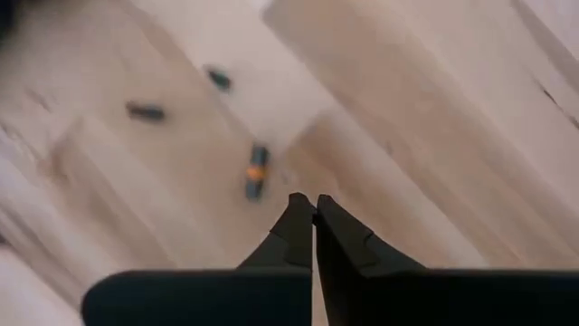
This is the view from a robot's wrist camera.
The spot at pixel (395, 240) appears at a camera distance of 5.3 inches.
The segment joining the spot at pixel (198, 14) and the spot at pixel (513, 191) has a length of 6.5 inches.
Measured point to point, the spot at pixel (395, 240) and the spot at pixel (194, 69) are 4.8 inches apart.
